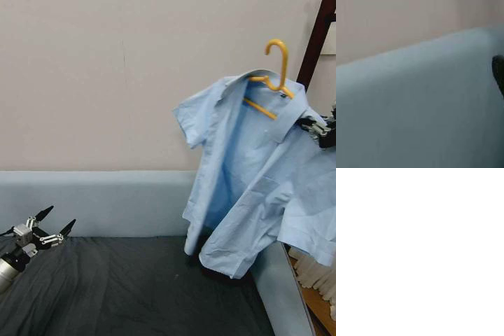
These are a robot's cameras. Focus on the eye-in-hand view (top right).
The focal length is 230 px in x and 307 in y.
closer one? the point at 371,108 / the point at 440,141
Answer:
The point at 371,108.
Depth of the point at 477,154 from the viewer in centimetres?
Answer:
76.5 cm.
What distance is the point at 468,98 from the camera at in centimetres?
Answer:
72.1 cm.
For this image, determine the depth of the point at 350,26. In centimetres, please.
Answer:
60.7 cm.
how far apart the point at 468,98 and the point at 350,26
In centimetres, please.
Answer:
38.9 cm.
